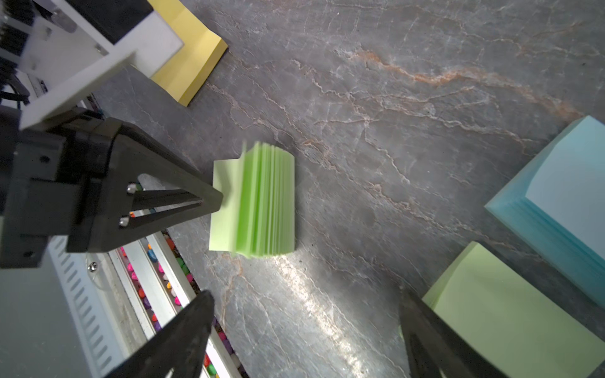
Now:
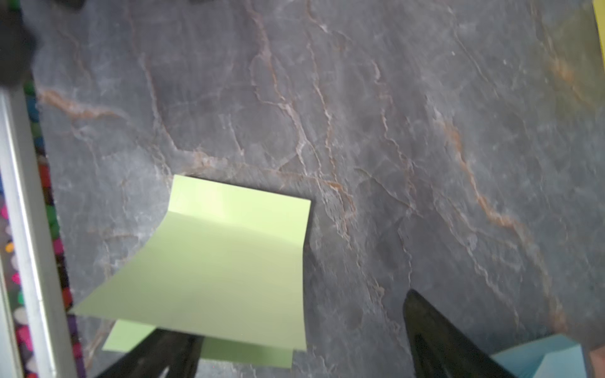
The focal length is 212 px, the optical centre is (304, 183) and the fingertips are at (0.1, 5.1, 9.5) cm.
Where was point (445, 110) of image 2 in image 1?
[353, 47]
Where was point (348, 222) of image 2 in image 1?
[328, 157]
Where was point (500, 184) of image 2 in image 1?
[426, 56]
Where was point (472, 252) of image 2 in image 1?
[435, 115]
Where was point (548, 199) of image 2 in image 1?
[478, 35]
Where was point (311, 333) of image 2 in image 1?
[342, 243]
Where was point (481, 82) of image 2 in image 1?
[368, 11]
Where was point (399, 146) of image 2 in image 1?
[335, 91]
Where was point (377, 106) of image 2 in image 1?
[308, 80]
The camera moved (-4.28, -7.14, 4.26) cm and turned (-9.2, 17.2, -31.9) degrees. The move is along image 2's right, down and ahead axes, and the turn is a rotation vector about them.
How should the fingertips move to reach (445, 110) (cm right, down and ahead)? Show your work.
Same point in image 1: (353, 47)
Lens distortion: small, but non-square pixels can throw off triangulation
Estimated depth ~ 14.2 cm
Right of the camera ~ 9.5 cm
Down from the camera ~ -4.6 cm
From the fingertips = (right, down, depth) - fingertips = (9.5, -4.6, 14.2) - (0.1, 5.1, 9.5) = (9.4, -9.7, 4.7) cm
Between the fingers? no
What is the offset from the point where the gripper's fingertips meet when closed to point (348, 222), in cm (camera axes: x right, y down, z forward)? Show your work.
Same point in image 1: (328, 157)
Lens distortion: small
Corrected for the turn = (328, 157) rotated by (9.2, -17.2, 31.9) degrees = (287, 123)
Parallax in y = 123 - 222 = -99 px
Pixels from centre = 123 - 183 = -60 px
Depth = (focal length * move down - pixels from centre * move ahead) / parallax = (212 * (-7.14) - (-60) * 4.26) / (-99) = (-1513.68 - (-255.6)) / (-99) = -1258.08 / (-99) = 12.7 cm
Right of the camera ~ 2.7 cm
Down from the camera ~ 2.1 cm
From the fingertips = (right, down, depth) - fingertips = (2.7, 2.1, 12.7) - (0.1, 5.1, 9.5) = (2.6, -3.0, 3.2) cm
Between the fingers? no
